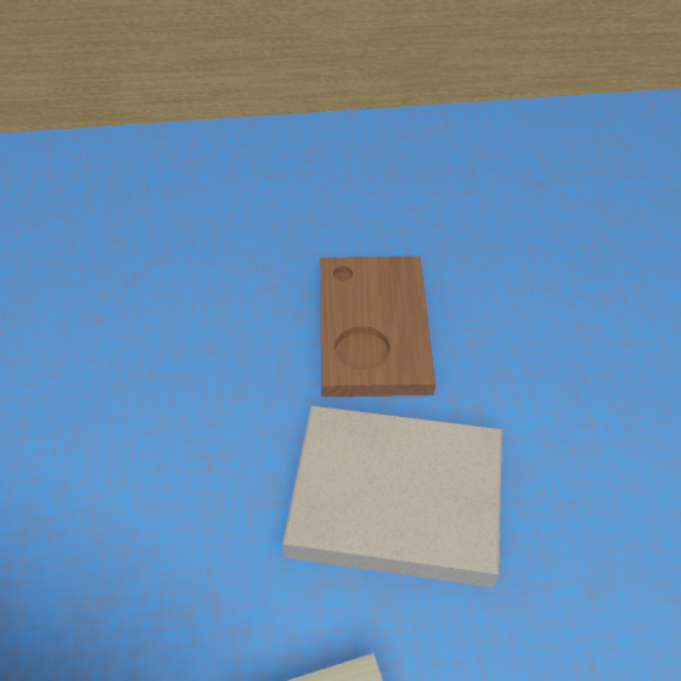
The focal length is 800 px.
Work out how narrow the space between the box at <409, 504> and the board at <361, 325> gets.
0.5 inches.

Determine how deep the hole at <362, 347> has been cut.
0.2 inches.

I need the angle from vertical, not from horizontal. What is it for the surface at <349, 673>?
90 degrees.

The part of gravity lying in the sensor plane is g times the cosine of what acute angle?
51 degrees.

